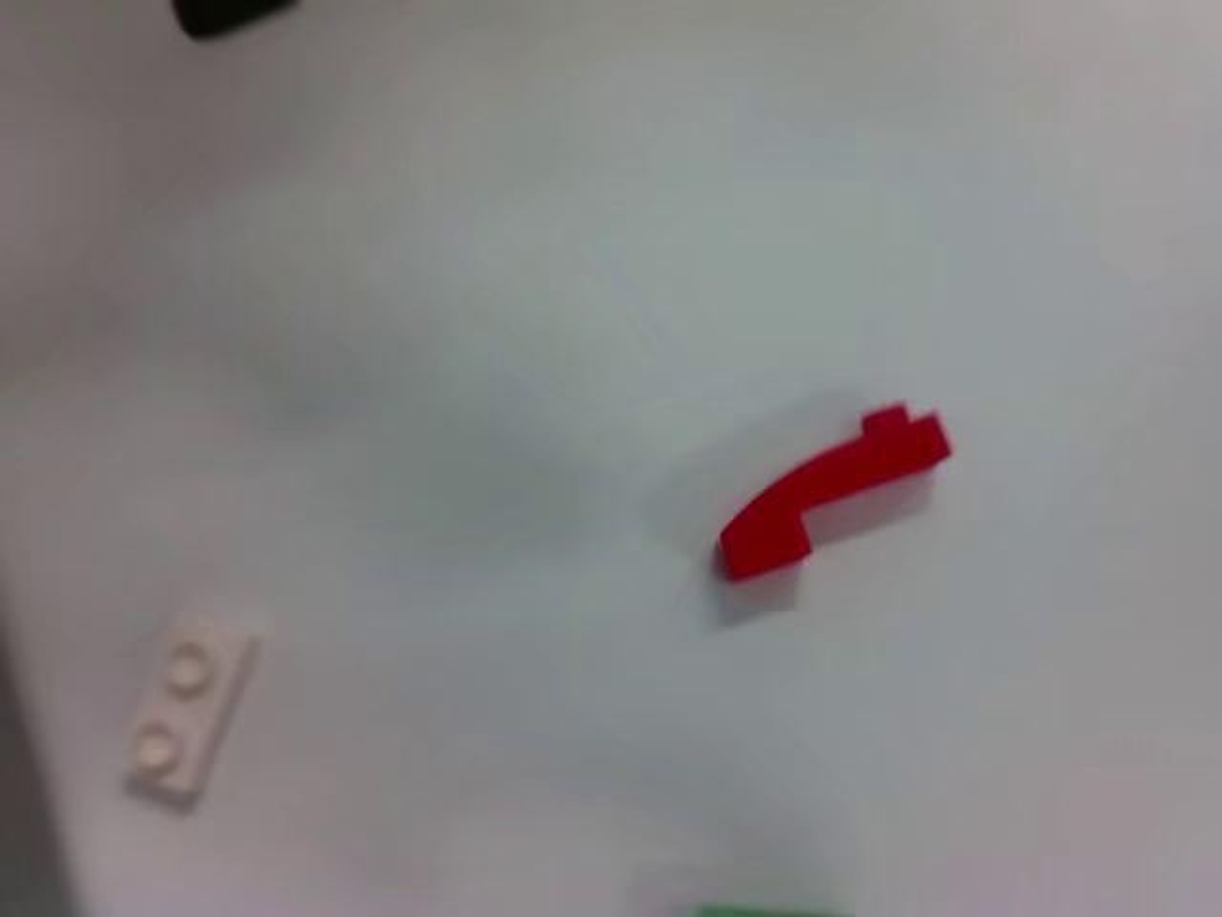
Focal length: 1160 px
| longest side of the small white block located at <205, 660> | 3.6 cm |
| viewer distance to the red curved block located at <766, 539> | 21.7 cm |
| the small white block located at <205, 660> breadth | 1.7 cm |
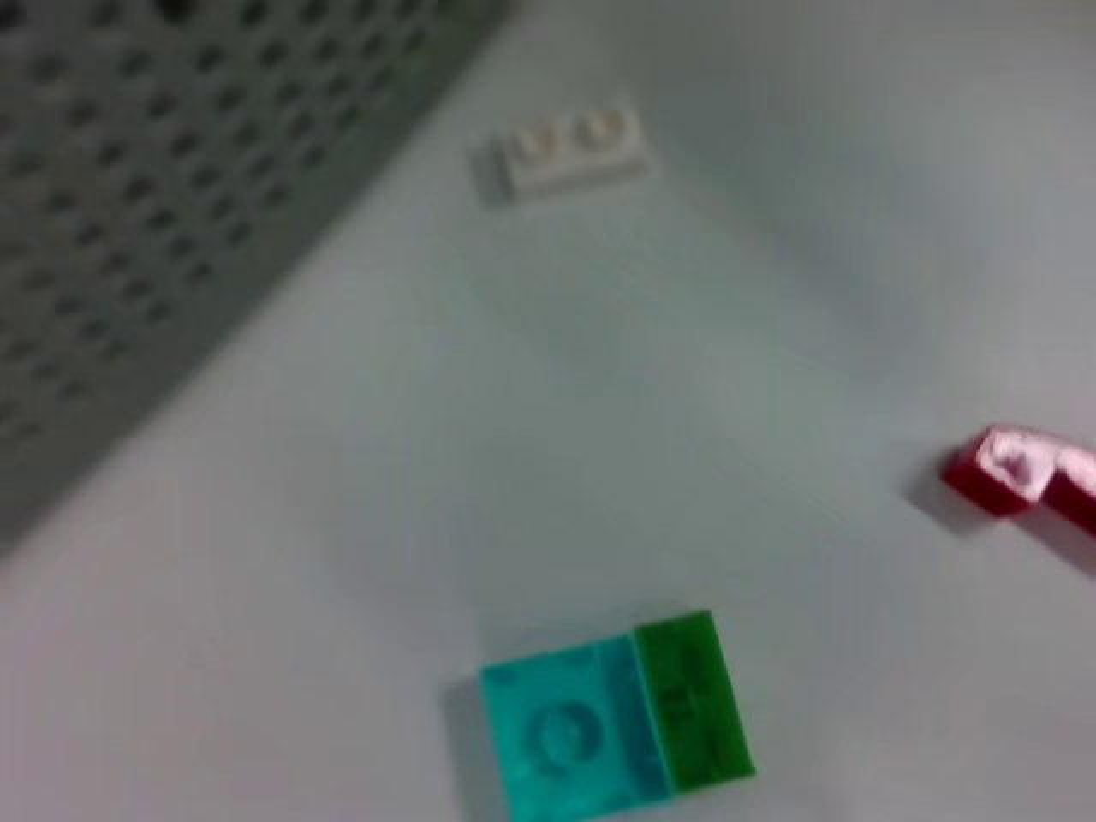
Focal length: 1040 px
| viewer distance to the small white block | 23.3 cm |
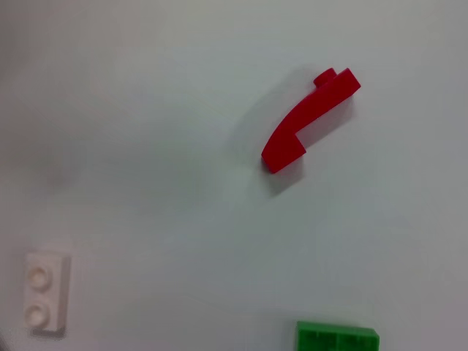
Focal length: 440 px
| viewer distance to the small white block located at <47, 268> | 18.5 cm |
